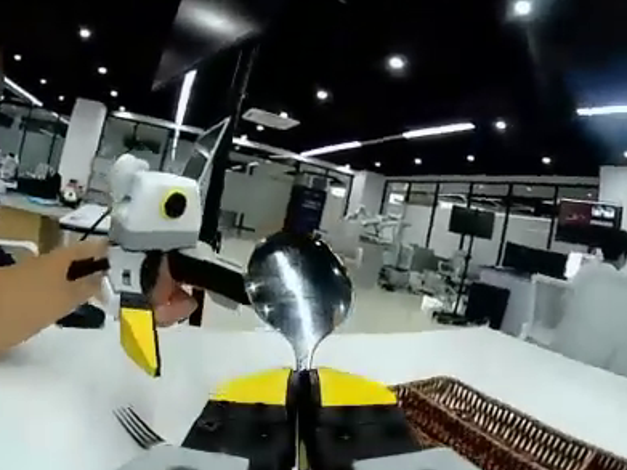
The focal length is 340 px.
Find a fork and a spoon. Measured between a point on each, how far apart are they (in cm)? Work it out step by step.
Fork: pixel (137, 427), depth ≈ 25.0 cm
Spoon: pixel (297, 279), depth ≈ 13.7 cm
Offset across the image ≈ 23.5 cm
Depth offset = 25.0 - 13.7 = 11.3 cm
Total distance = √(offset across the image² + depth offset²) = √(23.5² + 11.3²) = 26.1 cm
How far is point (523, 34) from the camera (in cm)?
215.2
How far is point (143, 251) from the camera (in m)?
0.263
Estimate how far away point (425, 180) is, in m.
5.702
